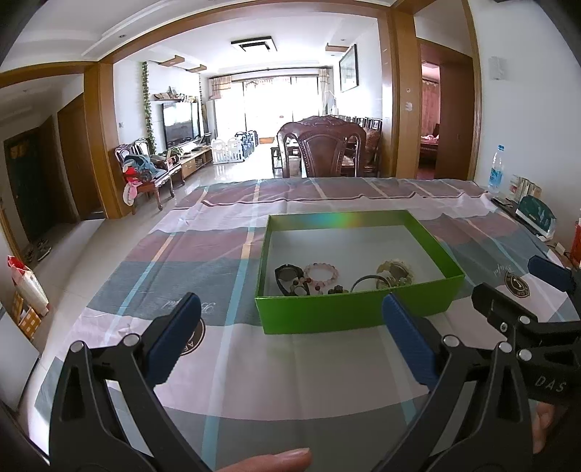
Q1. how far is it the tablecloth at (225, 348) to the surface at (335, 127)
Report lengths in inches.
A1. approx. 41.7 inches

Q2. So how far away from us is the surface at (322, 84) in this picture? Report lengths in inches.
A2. approx. 190.2 inches

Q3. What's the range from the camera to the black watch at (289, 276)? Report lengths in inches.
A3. approx. 13.3 inches

